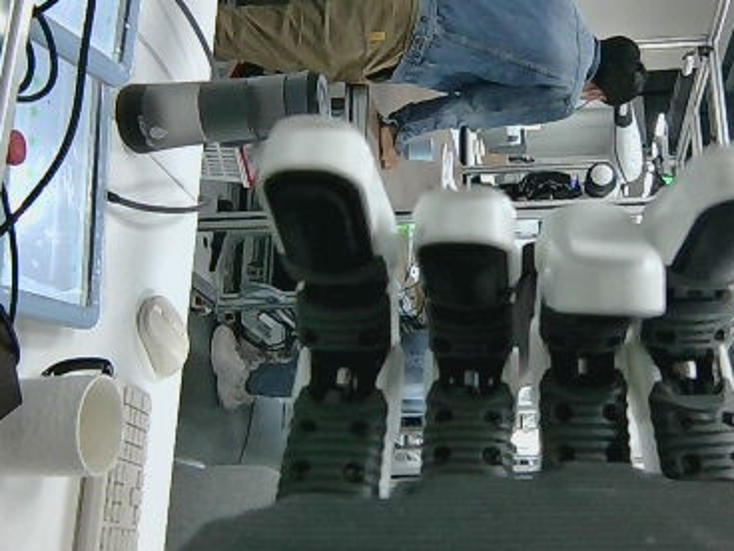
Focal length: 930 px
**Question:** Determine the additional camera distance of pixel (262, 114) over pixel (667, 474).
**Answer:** Approximately 84.9 centimeters.

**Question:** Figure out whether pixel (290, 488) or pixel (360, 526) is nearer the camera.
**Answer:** That would be pixel (360, 526).

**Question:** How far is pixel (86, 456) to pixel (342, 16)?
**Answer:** About 172.0 centimeters, straight-line.

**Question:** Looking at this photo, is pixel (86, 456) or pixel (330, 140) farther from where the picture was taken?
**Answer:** Probably pixel (86, 456).

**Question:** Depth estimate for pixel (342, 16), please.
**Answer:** 233.7 centimeters from the camera.

